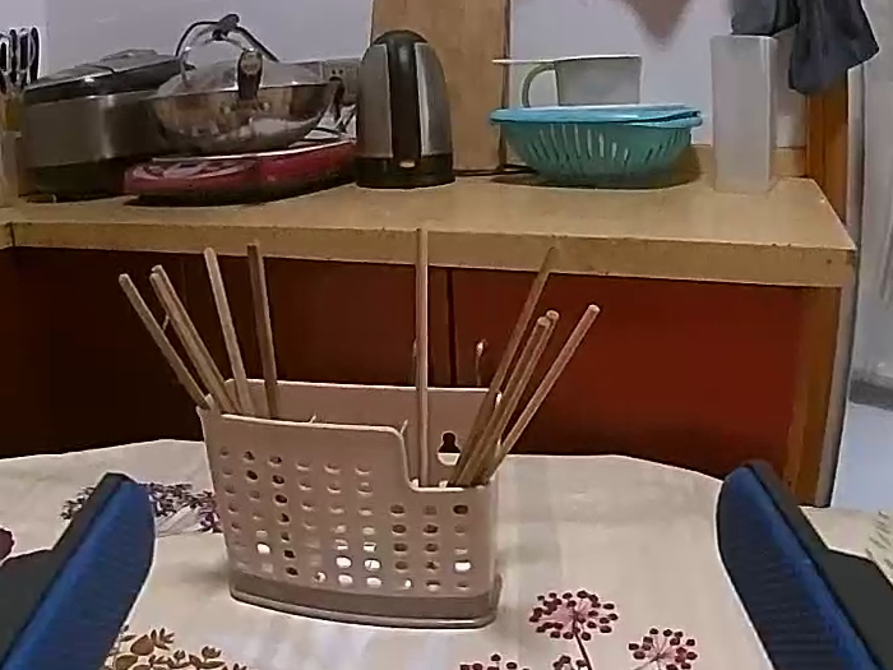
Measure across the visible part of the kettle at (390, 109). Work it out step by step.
Actual size ~ 13.5 cm
Edges: (357, 109), (448, 109)
Apparent size = 448 - 357 = 91 px
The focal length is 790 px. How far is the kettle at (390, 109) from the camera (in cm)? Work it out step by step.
Distance = focal length * actual size / apparent size = 790 * 13.5 / 91 = 117.2 cm
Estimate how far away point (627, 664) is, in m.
0.419
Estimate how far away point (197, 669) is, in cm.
42.3
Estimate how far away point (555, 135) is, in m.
1.047
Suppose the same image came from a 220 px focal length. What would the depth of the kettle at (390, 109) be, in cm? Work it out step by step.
Distance = focal length * actual size / apparent size = 220 * 13.5 / 91 = 32.6 cm
